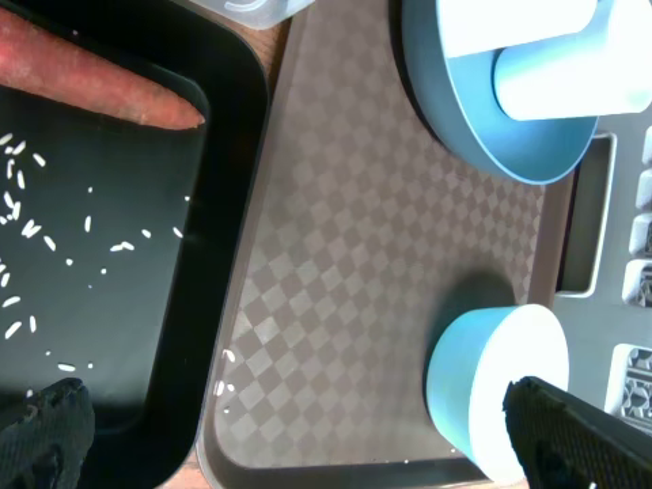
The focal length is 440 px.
- farther from lens, point column 535, row 424 or point column 136, row 177: Point column 136, row 177.
- camera range to point column 170, row 353: 191 millimetres.
- lens-to-point column 294, row 48 distance: 234 millimetres.
- depth at point column 55, row 237: 169 millimetres.
- spatial distance point column 535, row 424 to point column 294, row 48: 210 millimetres.
- range point column 52, row 443 to point column 136, row 177: 132 millimetres.
